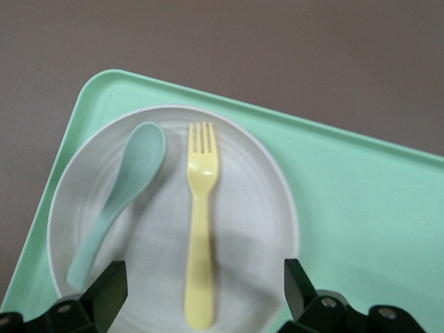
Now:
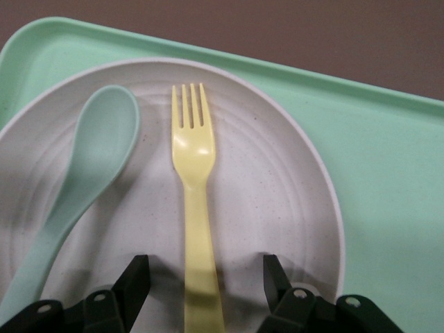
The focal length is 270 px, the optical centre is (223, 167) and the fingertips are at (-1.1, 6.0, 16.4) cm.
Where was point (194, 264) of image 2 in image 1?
[195, 250]
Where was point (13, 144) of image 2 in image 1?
[84, 157]
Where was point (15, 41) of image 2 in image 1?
[88, 85]
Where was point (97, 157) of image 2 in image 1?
[136, 169]
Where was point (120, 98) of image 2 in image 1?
[153, 130]
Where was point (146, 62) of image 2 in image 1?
[172, 107]
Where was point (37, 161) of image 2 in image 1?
[97, 169]
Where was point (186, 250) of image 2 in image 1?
[190, 241]
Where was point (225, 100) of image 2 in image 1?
[227, 135]
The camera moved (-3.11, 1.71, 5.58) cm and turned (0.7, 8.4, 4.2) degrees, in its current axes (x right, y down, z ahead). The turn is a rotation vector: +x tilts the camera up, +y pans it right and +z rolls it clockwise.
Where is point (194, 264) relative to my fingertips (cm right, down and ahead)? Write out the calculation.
Same point in image 1: (195, 250)
Lens distortion: small
Corrected for the turn = (195, 250) rotated by (-0.7, -8.4, -4.2) degrees = (160, 259)
Parallax in x = 160 - 194 = -34 px
Pixels from centre = 160 - 223 = -63 px
Depth = (focal length * move right - pixels from centre * move ahead) / parallax = (270 * (-3.11) - (-63) * 5.58) / (-34) = (-839.7 - (-351.54)) / (-34) = -488.16 / (-34) = 14.4 cm
Right of the camera = (x - centre x) * depth / focal length = (194 - 223) * 14.4 / 270 = -1.5 cm
Down from the camera = (y - centre y) * depth / focal length = (264 - 167) * 14.4 / 270 = 5.2 cm
Offset = (right, down, depth) - fingertips = (-1.5, 5.2, 14.4) - (-1.1, 6.0, 16.4) = (-0.4, -0.8, -2.0) cm
If I closed now, would that point be between the fingertips? maybe
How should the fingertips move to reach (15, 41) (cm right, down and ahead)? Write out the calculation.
Same point in image 1: (88, 85)
Lens distortion: small
Corrected for the turn = (88, 85) rotated by (-0.7, -8.4, -4.2) degrees = (29, 94)
Parallax in y = 94 - 41 = 53 px
Pixels from centre = 94 - 167 = -73 px
Depth = (focal length * move down - pixels from centre * move ahead) / parallax = (270 * 1.71 - (-73) * 5.58) / 53 = (461.7 - (-407.34)) / 53 = 869.04 / 53 = 16.4 cm
Right of the camera ~ -12.8 cm
Down from the camera ~ -7.7 cm
Offset = (right, down, depth) - fingertips = (-12.8, -7.7, 16.4) - (-1.1, 6.0, 16.4) = (-11.7, -13.7, 0.0) cm
If I closed now, would that point be between the fingertips? no
